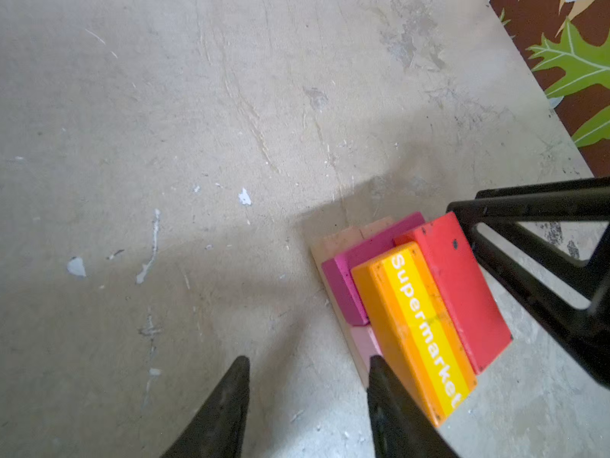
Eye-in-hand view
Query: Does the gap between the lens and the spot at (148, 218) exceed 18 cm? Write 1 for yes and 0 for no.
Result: 0
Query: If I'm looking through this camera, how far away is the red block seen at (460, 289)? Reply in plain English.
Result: The distance between the lens and the red block seen at (460, 289) is 11.1 cm.
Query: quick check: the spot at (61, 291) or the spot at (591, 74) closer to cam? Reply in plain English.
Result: Between the spot at (61, 291) and the spot at (591, 74), the one more in the foreground is the spot at (61, 291).
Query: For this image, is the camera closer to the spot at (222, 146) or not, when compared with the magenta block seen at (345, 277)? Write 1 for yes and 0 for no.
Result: 0
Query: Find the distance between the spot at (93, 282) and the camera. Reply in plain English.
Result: Looking through the camera, the spot at (93, 282) is about 10.2 cm away.
